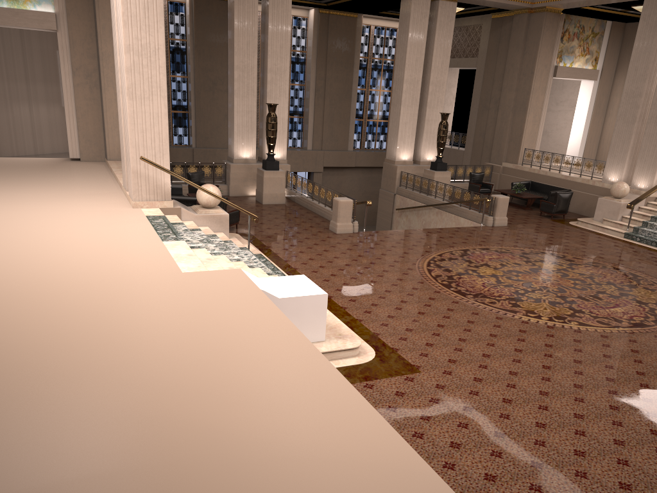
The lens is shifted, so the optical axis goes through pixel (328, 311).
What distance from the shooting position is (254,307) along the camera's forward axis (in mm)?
6239

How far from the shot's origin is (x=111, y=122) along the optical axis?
15.0 metres

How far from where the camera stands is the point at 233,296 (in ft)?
21.3

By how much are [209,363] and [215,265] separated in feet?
11.0

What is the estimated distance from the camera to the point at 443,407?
20.9 ft

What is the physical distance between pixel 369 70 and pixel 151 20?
18.0 meters

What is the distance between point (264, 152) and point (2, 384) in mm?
14658

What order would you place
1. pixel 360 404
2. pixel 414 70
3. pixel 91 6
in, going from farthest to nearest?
pixel 414 70, pixel 91 6, pixel 360 404

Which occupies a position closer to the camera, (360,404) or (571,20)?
(360,404)

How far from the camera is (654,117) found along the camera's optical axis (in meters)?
15.9

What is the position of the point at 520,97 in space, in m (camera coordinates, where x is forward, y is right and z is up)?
(20.72, 7.02, 7.82)

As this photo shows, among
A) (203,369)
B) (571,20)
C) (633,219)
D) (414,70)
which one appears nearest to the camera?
(203,369)

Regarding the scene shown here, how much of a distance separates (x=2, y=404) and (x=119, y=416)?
88 cm

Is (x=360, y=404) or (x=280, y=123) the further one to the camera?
(x=280, y=123)

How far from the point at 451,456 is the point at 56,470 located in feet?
11.7

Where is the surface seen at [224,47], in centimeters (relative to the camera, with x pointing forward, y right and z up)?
(2237, -413, 1045)

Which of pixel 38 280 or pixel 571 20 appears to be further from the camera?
pixel 571 20

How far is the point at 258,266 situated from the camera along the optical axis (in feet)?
30.9

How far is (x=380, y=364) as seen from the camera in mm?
7293

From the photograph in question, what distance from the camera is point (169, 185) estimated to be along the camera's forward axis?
10675 millimetres

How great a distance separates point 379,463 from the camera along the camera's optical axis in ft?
12.3

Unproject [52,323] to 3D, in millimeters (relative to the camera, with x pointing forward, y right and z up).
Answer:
(5506, -2690, -115)

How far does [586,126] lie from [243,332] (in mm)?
21980
